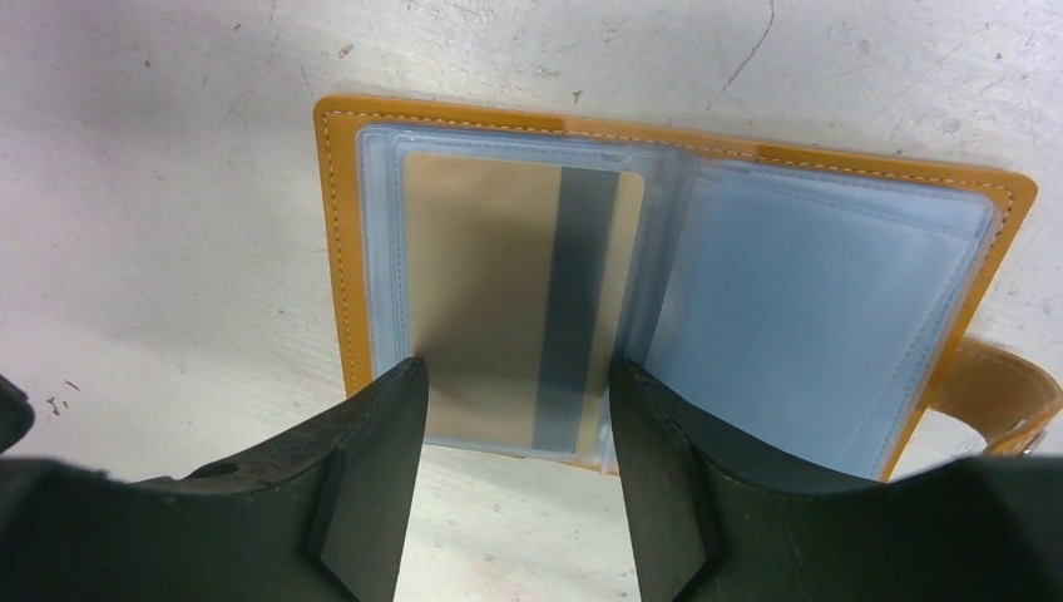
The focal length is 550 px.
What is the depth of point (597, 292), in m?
0.139
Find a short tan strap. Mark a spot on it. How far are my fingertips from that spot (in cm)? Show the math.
Where the fingertips would meet: at (516, 367), depth ~ 14.9 cm
Short tan strap: at (998, 394), depth ~ 13.5 cm
Ahead = object depth - fingertip depth = 13.5 - 14.9 = -1.4 cm
Right of the fingertips ~ 12.1 cm
Down from the fingertips ~ 0.5 cm
Distance = sqrt(ahead**2 + right**2 + down**2) = sqrt((-1.4)**2 + 12.1**2 + 0.5**2) = 12.2 cm
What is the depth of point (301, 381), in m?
0.175
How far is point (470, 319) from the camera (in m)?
0.147
